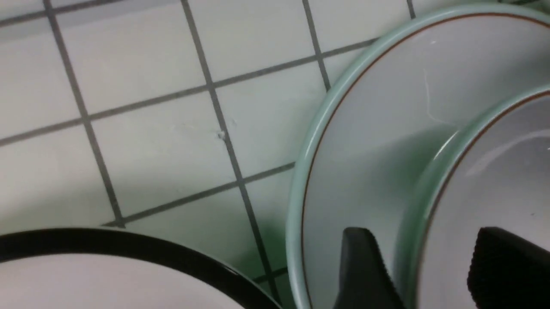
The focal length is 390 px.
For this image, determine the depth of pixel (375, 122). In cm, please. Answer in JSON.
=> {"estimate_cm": 16.1}
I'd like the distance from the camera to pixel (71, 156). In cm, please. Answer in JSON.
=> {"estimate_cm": 13.9}
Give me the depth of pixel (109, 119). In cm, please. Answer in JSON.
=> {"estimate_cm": 14.2}
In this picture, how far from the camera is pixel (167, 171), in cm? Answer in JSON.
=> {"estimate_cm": 14.6}
